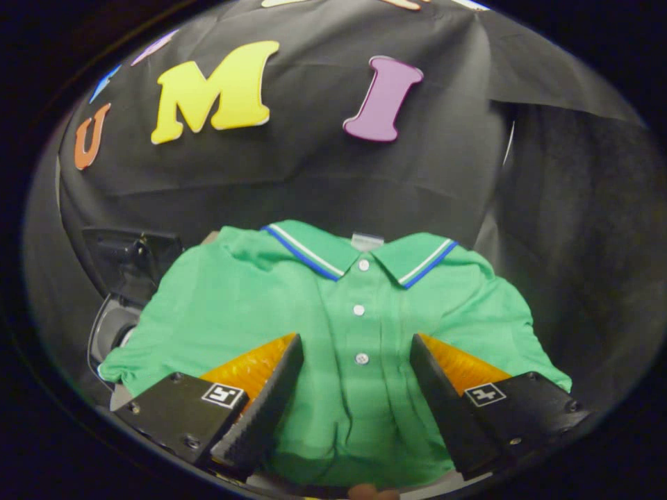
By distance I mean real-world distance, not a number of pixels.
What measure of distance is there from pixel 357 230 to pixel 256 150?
398 millimetres

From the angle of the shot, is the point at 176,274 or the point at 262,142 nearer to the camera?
the point at 176,274

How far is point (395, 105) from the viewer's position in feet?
1.39

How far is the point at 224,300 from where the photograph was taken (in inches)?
6.72

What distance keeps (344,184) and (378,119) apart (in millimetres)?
222

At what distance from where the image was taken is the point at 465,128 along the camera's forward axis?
1.351 feet

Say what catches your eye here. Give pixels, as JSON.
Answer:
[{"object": "green polo shirt", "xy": [351, 326]}]

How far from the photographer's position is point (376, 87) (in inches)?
15.42

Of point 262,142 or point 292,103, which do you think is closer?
point 292,103

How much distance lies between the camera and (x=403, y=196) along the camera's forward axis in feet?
1.92

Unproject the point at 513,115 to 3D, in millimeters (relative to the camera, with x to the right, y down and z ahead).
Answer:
(451, -415, 320)

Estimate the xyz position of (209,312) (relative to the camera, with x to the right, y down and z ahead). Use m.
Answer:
(-0.106, 0.059, 0.160)

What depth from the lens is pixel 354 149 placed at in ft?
1.69

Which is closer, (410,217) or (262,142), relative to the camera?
(262,142)

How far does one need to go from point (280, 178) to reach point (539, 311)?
762 mm

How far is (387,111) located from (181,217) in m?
0.70

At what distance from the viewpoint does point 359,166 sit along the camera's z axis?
548 millimetres

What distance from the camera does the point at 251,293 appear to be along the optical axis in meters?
0.18
